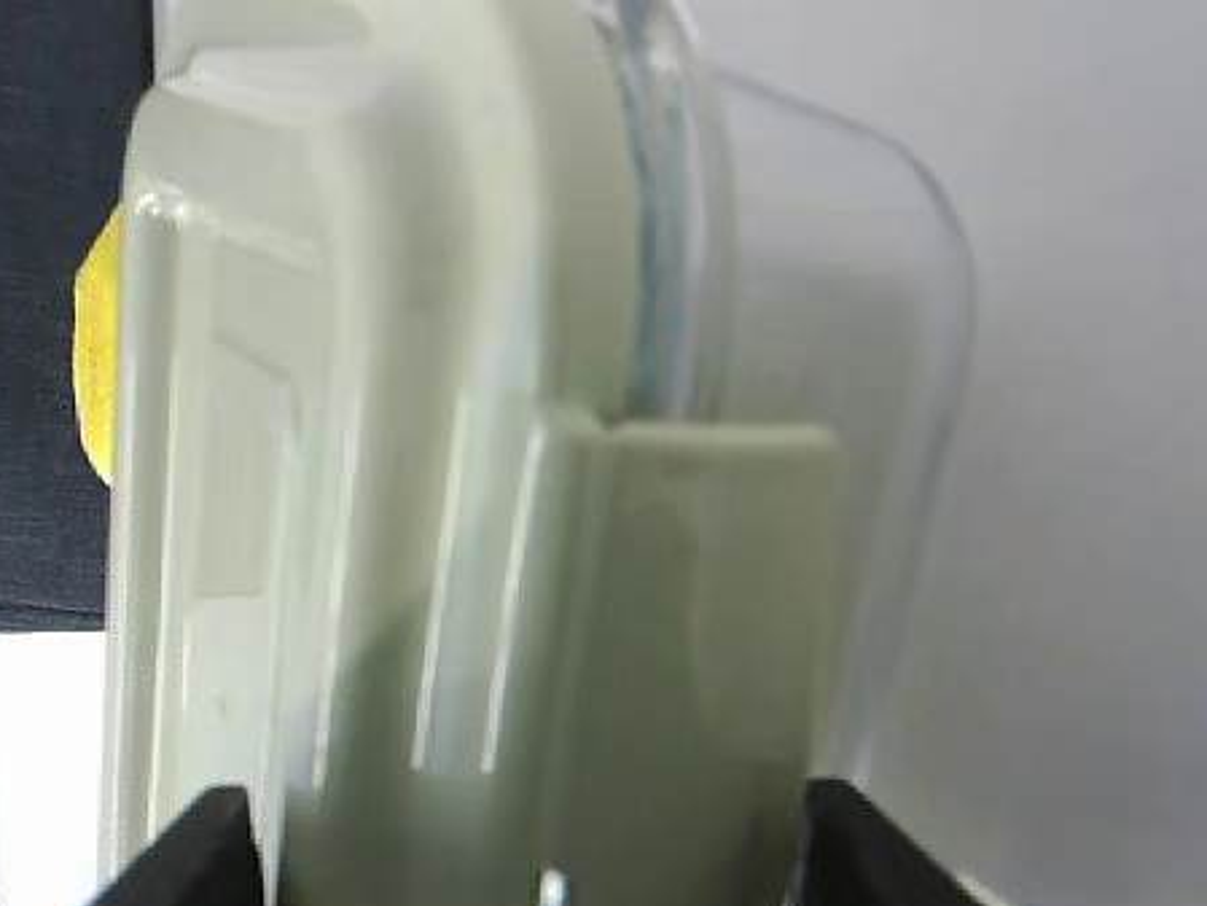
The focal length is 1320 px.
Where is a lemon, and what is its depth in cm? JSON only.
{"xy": [92, 337], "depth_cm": 25.7}
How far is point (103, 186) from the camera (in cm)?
35.0
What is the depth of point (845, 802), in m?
0.11
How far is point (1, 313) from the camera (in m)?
0.34
